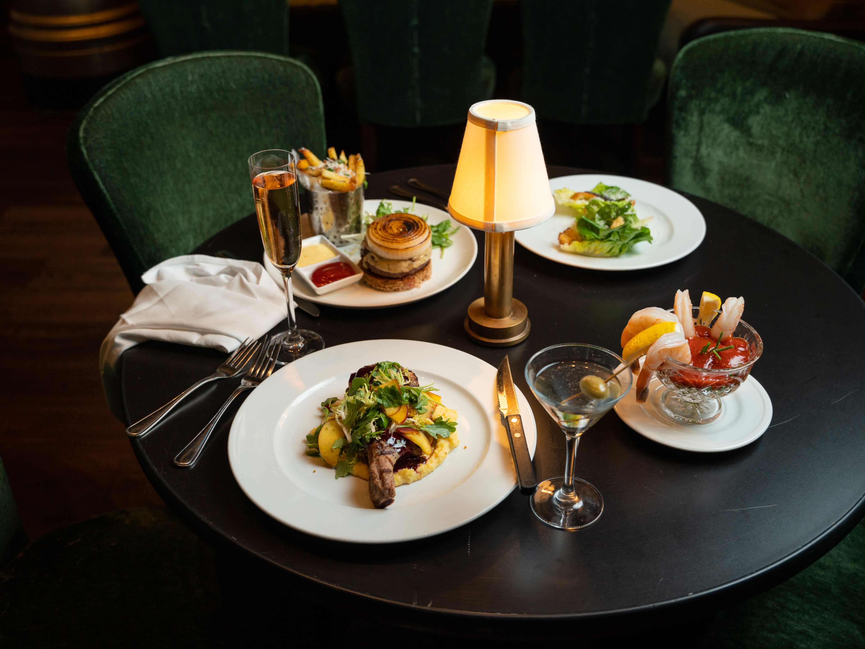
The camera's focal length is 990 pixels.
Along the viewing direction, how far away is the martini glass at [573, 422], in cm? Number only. 85.6
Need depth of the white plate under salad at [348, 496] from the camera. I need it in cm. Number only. 91.7
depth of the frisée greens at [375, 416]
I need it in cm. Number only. 93.4
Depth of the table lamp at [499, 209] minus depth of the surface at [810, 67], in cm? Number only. -48.5
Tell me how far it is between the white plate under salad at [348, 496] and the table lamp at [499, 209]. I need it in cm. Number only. 33.6
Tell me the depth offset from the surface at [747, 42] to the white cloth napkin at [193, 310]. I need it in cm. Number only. -43.2
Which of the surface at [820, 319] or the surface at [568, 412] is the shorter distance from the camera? surface at [568, 412]
